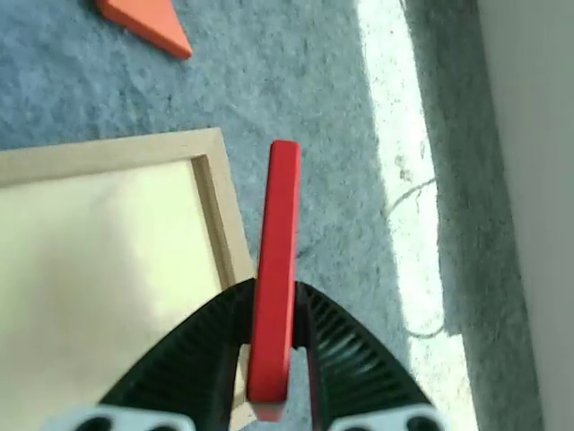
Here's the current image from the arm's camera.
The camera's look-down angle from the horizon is 53 deg.
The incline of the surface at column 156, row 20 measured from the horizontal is 2 deg.
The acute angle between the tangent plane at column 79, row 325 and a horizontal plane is 0 deg.
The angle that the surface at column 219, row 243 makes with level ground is 52 deg.
